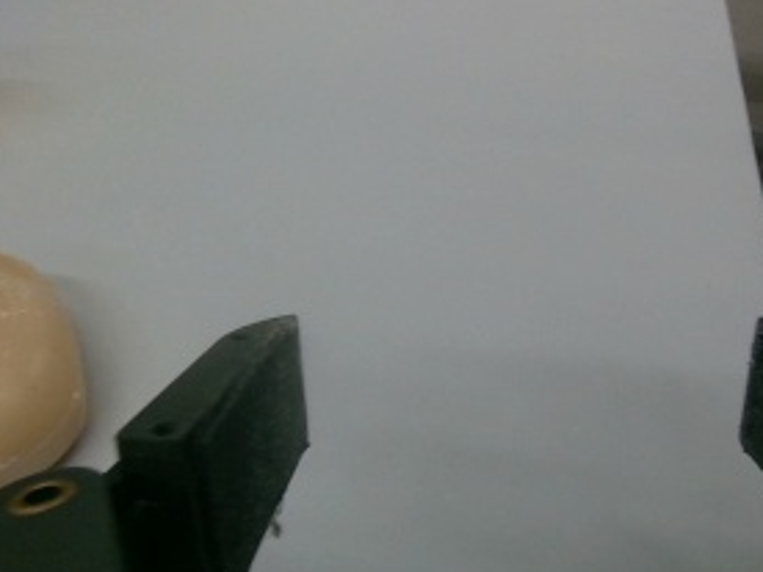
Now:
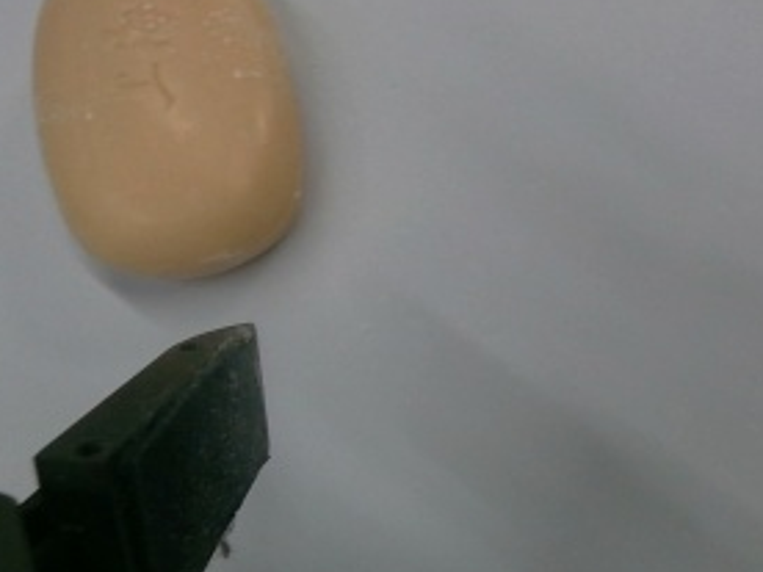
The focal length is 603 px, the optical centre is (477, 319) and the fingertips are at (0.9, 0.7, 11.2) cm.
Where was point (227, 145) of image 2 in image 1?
out of view
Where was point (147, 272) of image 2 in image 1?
out of view
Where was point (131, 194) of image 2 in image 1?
out of view
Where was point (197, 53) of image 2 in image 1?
out of view
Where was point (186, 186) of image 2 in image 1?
out of view
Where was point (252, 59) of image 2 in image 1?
[21, 302]
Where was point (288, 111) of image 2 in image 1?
[62, 332]
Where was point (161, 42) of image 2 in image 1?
out of view
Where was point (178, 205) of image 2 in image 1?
out of view
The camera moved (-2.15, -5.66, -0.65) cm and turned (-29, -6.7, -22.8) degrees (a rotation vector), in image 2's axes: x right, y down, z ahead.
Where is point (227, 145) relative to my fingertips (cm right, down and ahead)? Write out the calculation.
In image 1: out of view, so can't triangulate
Depth ≈ 12.8 cm
Right of the camera = (x - centre x) · depth / focal length = (227 - 477) · 12.8 / 603 = -5.3 cm
Down from the camera = (y - centre y) · depth / focal length = (145 - 319) · 12.8 / 603 = -3.7 cm
Offset = (right, down, depth) - fingertips = (-5.3, -3.7, 12.8) - (0.9, 0.7, 11.2) = (-6.2, -4.4, 1.6) cm
Between the fingers? no
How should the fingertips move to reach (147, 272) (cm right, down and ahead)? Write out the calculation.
In image 1: out of view, so can't triangulate
Depth ≈ 13.0 cm
Right of the camera = (x - centre x) · depth / focal length = (147 - 477) · 13.0 / 603 = -7.1 cm
Down from the camera = (y - centre y) · depth / focal length = (272 - 319) · 13.0 / 603 = -1.0 cm
Offset = (right, down, depth) - fingertips = (-7.1, -1.0, 13.0) - (0.9, 0.7, 11.2) = (-8.0, -1.7, 1.8) cm
Between the fingers? no
